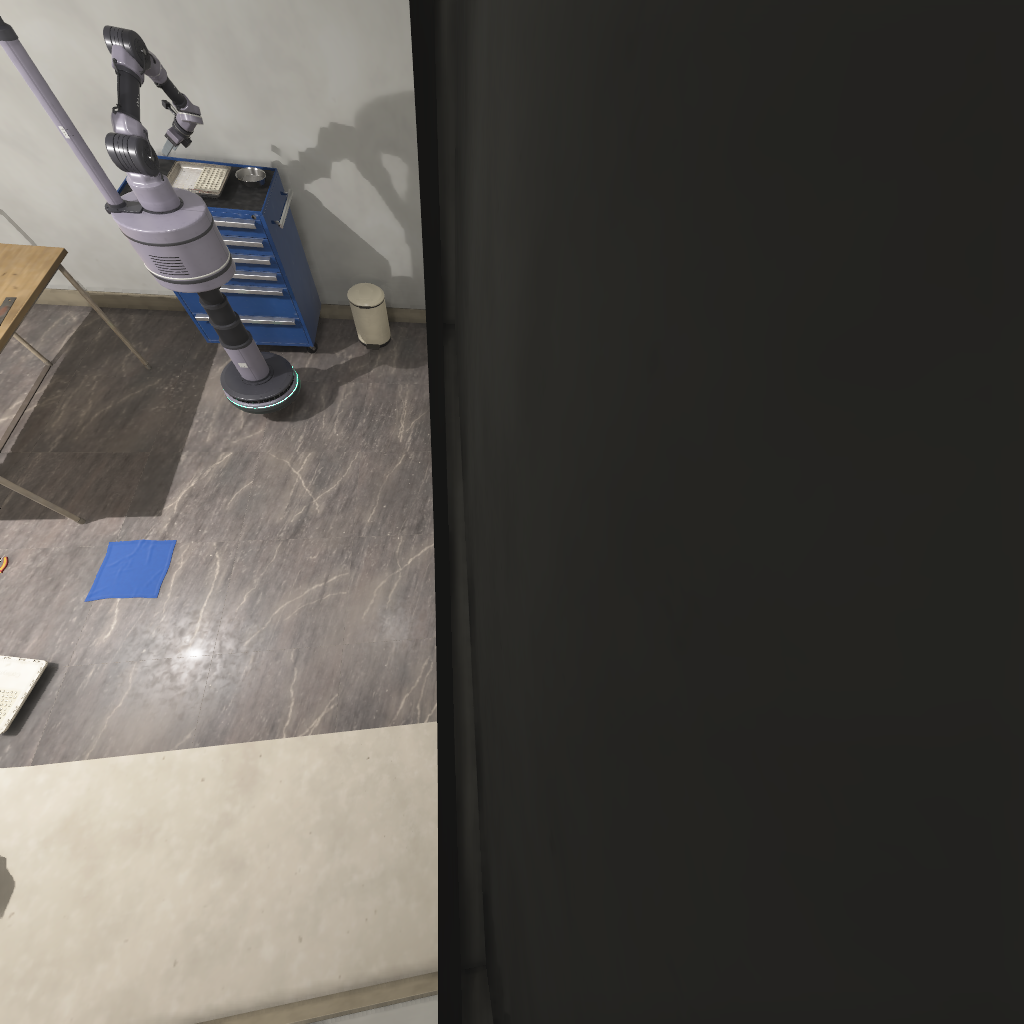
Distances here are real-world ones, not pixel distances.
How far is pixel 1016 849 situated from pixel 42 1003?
108.32 inches

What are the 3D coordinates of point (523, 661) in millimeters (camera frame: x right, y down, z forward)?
(16, 212, 550)

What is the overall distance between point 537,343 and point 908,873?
0.42m

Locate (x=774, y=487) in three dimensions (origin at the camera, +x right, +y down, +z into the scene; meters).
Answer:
(0.081, -0.008, 0.119)

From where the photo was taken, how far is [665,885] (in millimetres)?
189

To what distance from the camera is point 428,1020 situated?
1.31 meters

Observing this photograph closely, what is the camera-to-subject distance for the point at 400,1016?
1.34 meters

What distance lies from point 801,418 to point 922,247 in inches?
1.61

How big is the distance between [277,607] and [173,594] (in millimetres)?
527

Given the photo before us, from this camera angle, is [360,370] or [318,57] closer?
[318,57]

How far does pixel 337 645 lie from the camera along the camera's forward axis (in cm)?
202.0

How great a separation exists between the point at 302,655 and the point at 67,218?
3.01m

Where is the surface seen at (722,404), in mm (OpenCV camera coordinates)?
(76, -39, 141)

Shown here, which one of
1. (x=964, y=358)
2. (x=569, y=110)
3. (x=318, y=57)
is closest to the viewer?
(x=964, y=358)

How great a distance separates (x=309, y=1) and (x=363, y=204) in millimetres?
784

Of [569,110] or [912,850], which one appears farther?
[569,110]

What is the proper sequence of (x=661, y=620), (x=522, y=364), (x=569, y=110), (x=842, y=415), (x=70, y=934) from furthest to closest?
1. (x=70, y=934)
2. (x=522, y=364)
3. (x=569, y=110)
4. (x=661, y=620)
5. (x=842, y=415)

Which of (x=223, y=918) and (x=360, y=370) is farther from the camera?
(x=360, y=370)

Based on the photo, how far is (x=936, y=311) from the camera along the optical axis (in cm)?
7.9

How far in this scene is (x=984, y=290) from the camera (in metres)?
0.07

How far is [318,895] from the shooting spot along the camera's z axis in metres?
1.59

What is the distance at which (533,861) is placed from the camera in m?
0.52

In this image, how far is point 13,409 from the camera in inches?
93.58
